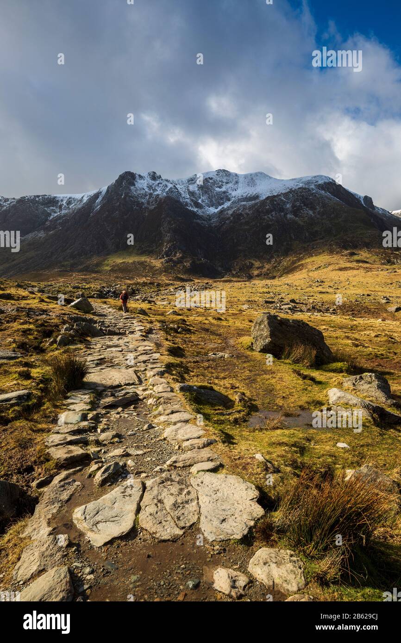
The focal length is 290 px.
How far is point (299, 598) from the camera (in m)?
2.648
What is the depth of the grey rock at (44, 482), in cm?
442.2
